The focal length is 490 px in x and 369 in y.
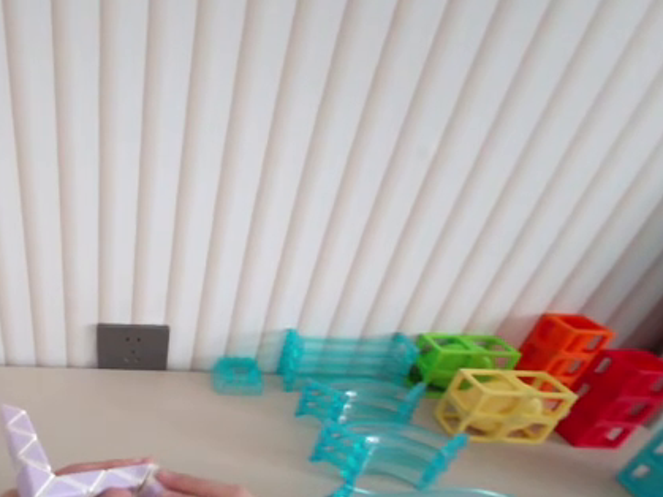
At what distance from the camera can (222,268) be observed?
54.3cm

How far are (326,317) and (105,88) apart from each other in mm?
414

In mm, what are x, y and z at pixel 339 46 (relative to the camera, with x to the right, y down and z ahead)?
(2, -222, 451)

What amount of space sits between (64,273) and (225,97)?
11.40 inches

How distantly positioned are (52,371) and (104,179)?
1.115ft

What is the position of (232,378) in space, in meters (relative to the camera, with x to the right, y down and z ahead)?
(-0.113, 0.206, 0.579)

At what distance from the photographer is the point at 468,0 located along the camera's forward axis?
464mm

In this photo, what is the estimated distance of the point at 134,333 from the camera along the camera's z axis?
0.549m

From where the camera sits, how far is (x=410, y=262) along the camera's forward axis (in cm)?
61.2

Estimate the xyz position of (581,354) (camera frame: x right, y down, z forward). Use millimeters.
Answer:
(263, 163, 696)

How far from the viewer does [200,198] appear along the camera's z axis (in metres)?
0.490

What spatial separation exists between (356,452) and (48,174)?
1.480 feet

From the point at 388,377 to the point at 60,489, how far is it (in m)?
0.489

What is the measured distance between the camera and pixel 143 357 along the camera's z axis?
57.0 cm

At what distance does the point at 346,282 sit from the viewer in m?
0.601

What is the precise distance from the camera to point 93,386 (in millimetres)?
522

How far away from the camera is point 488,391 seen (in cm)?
57.0

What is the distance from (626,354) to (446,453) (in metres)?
0.258
